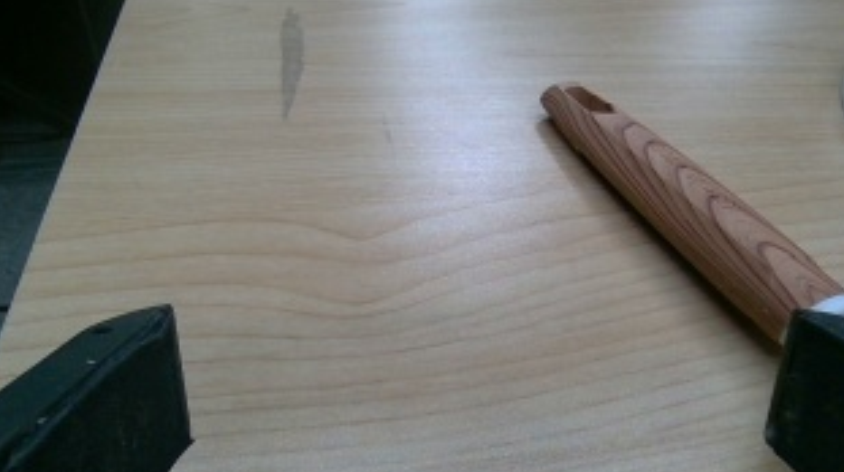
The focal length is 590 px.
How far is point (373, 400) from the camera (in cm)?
13.5
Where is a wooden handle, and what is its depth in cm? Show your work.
Pixel: (696, 207)
Edges: (659, 231), (710, 175)
Size in the image = sqrt((710 - 659)**2 + (231 - 175)**2) = 76 px
Actual size ~ 2.0 cm
Depth = focal length * actual size / size in the image = 590 * 2.0 / 76 = 15.5 cm
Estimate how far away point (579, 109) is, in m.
0.193
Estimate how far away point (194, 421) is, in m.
0.130
